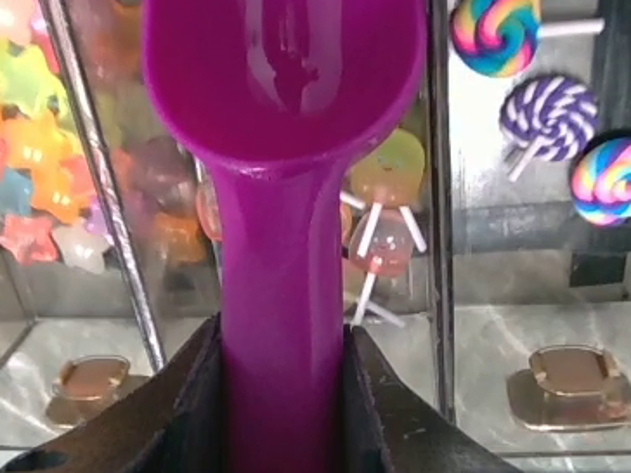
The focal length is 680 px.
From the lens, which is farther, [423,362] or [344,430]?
[423,362]

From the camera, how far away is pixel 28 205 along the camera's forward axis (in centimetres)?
23.3

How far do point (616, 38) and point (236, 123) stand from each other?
0.123 m

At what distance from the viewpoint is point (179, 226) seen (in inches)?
9.11

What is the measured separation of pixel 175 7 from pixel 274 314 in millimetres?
58

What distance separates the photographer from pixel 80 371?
23.9 centimetres

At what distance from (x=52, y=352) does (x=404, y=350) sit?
0.133 metres

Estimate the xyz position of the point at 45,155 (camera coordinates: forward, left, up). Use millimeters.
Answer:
(218, 86, 26)

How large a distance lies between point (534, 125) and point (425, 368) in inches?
4.01

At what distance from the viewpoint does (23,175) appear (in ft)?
0.742

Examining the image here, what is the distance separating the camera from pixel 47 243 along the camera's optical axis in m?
0.242

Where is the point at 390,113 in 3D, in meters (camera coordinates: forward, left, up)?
(0.115, -0.013, 0.021)

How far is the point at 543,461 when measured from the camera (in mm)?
271

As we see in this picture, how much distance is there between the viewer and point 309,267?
0.119 metres

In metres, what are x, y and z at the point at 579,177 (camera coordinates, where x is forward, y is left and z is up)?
(0.203, -0.079, 0.018)

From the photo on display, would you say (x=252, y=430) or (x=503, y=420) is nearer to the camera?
(x=252, y=430)

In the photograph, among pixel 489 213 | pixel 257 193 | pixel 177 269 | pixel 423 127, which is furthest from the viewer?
pixel 177 269

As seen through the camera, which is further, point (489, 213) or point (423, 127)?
point (489, 213)

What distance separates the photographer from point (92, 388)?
23.1 centimetres

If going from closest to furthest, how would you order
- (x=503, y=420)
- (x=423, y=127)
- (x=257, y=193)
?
(x=257, y=193), (x=423, y=127), (x=503, y=420)

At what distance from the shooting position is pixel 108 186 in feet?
0.543

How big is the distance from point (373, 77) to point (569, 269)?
0.451 ft

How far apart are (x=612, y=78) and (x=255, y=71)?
118mm
